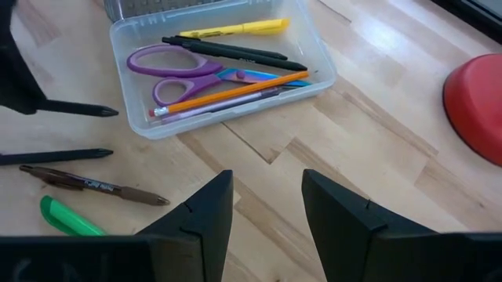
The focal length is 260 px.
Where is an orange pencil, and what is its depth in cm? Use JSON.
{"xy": [234, 92], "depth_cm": 27.9}
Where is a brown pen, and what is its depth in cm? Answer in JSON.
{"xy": [92, 186], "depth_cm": 23.6}
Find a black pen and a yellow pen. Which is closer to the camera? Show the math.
Black pen: at (54, 157), depth ~ 24.5 cm
Yellow pen: at (234, 29), depth ~ 30.3 cm
Compare the depths: 24.5 < 30.3
Closer to the camera: black pen
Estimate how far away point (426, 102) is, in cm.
31.0
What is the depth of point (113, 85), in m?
0.284
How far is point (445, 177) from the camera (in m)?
0.278
